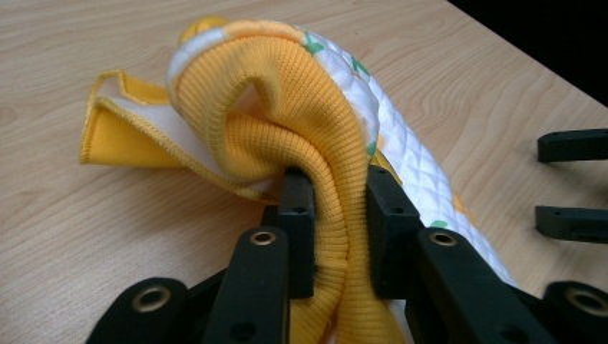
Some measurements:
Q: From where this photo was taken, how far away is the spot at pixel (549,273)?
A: 7.3 in
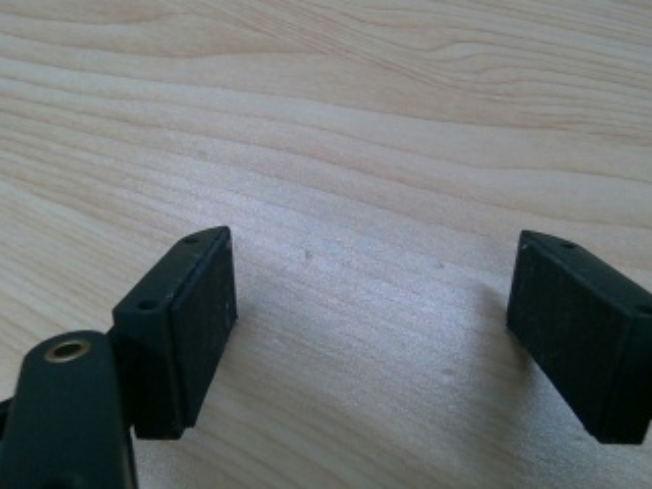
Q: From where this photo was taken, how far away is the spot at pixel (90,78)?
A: 5.7 in
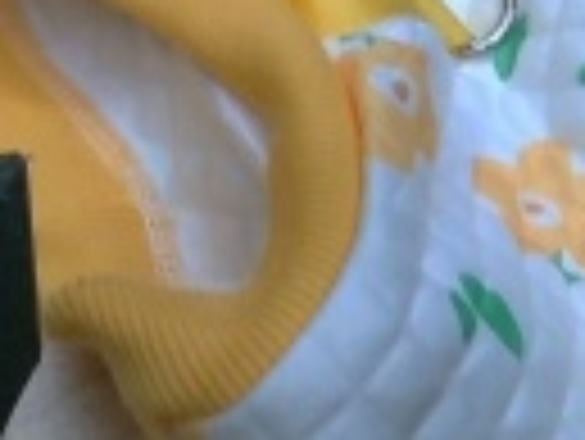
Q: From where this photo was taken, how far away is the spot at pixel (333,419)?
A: 4.9 in
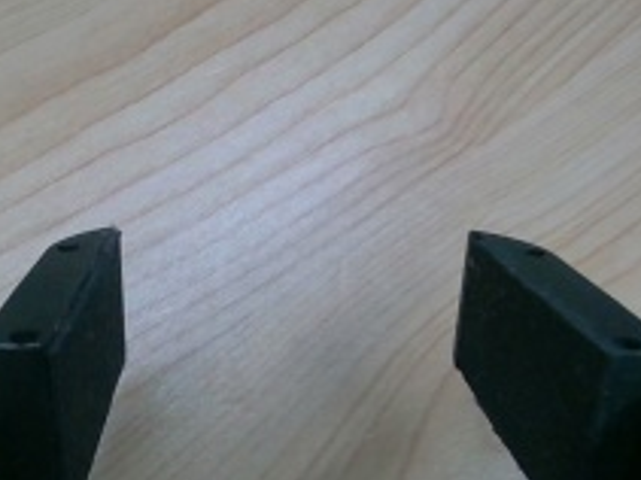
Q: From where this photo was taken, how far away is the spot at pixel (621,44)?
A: 7.0 in
